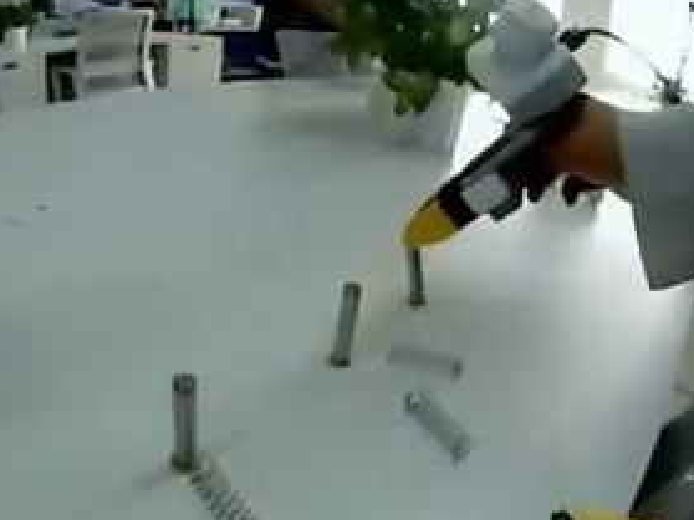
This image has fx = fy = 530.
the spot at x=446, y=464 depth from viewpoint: 28.1 centimetres
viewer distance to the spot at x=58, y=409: 26.7 centimetres
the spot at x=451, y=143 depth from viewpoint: 93.6 centimetres
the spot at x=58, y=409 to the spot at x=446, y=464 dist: 22.9 centimetres
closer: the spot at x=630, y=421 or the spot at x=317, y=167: the spot at x=630, y=421
